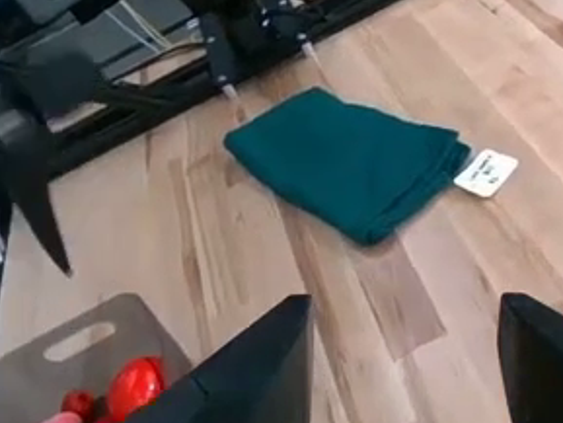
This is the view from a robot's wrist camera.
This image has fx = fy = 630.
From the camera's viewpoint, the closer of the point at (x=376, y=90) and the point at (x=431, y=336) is the point at (x=431, y=336).
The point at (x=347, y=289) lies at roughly 503 millimeters from the camera.
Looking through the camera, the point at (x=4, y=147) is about 317 millimeters away.
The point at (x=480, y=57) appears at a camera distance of 622 millimeters.
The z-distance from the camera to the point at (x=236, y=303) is 548 millimeters.
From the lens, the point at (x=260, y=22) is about 756 millimeters away.
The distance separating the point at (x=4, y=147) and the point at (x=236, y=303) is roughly 272 millimeters.
